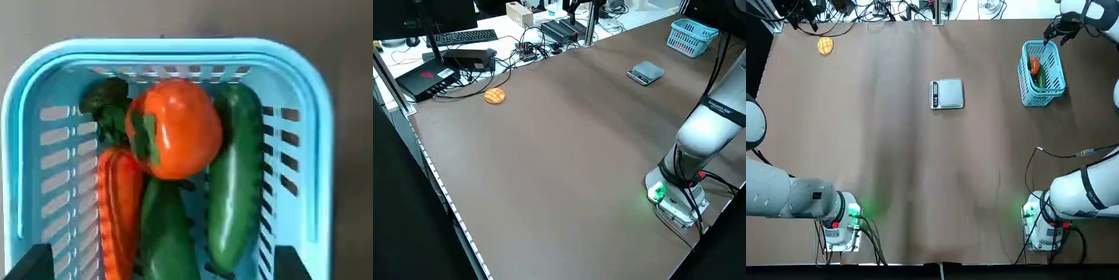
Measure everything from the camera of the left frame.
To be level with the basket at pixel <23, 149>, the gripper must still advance 0.085 m.
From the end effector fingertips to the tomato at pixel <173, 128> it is 0.148 m.
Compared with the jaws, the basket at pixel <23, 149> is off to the left.
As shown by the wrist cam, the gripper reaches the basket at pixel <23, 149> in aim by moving up.
